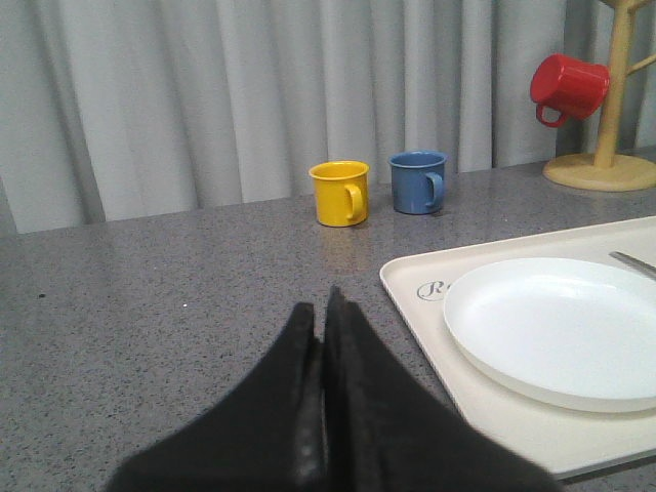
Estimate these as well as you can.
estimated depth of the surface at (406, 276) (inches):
19.8
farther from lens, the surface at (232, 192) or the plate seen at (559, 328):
surface at (232, 192)
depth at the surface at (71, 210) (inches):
28.7
